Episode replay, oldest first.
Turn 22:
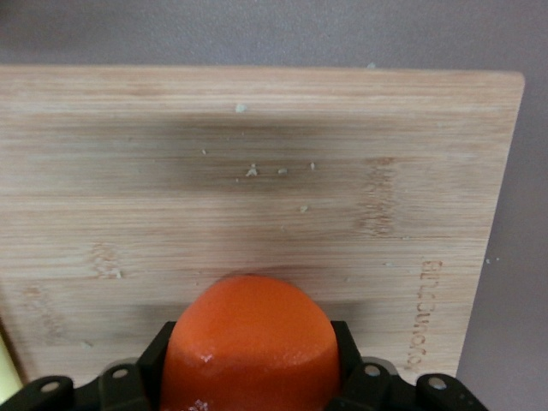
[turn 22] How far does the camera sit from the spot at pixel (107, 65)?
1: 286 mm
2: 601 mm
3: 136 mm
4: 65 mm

3

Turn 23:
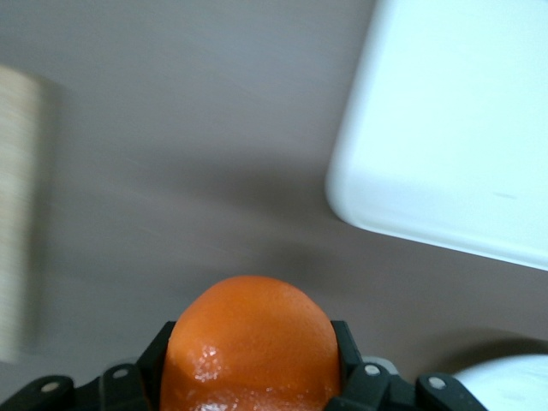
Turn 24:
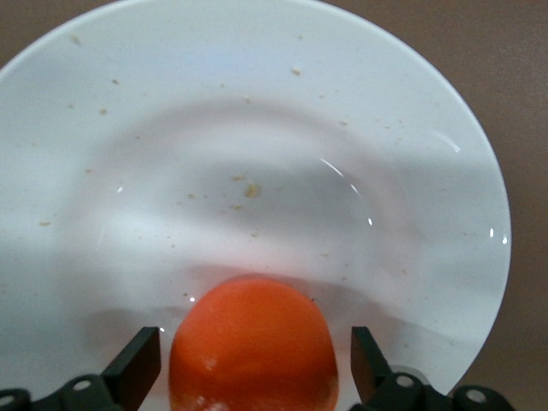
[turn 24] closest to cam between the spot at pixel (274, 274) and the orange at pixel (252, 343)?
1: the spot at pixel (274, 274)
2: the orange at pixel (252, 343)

2

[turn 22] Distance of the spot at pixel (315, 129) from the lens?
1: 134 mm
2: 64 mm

1

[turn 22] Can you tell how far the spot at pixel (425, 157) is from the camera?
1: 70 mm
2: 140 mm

2

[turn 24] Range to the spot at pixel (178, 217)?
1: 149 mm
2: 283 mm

1

